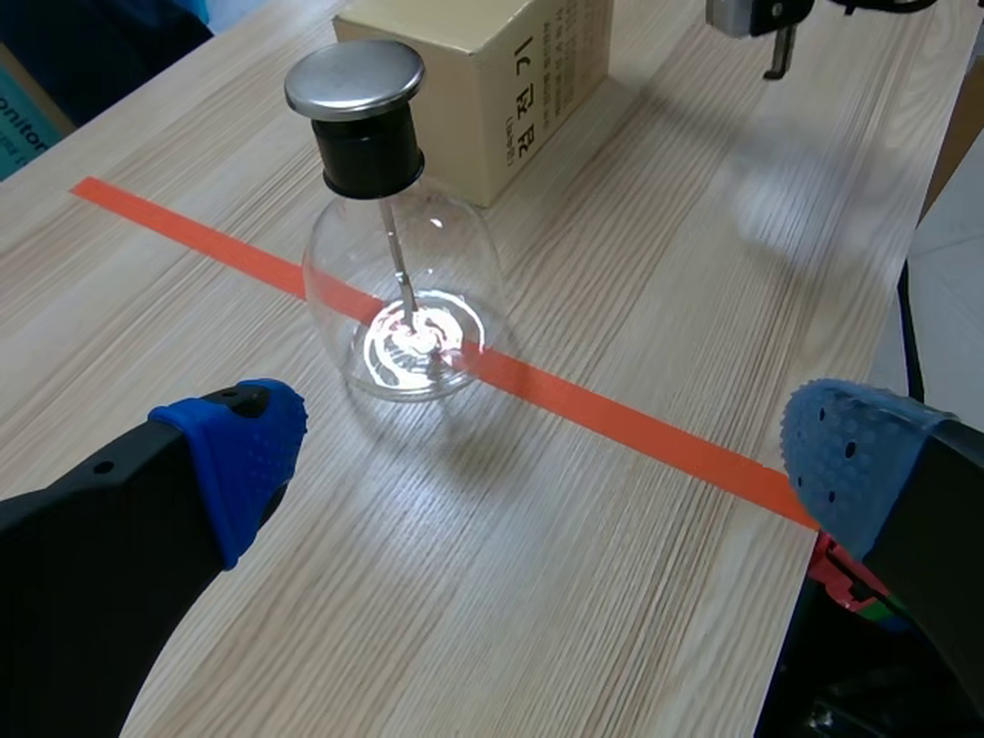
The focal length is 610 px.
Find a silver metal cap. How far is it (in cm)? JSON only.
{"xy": [354, 80], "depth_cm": 20.7}
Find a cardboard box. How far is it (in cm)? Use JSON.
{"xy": [514, 65], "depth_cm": 34.5}
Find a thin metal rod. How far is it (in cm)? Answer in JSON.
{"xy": [385, 203], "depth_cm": 23.6}
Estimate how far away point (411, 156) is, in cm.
23.0
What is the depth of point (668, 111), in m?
0.43
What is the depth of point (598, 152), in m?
0.41
